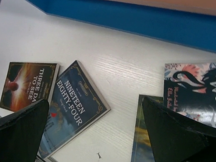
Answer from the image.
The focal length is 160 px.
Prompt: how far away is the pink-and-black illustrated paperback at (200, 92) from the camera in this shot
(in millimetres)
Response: 268 mm or so.

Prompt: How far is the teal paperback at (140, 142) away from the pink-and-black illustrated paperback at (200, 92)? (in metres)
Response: They're about 0.138 m apart.

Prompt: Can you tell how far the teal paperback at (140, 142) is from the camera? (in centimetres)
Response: I'd estimate 31.4 cm.

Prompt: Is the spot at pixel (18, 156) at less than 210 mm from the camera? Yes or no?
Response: Yes

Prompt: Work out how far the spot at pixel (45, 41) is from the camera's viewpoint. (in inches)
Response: That's 18.3 in.

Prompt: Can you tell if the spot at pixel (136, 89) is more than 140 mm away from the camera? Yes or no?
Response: Yes

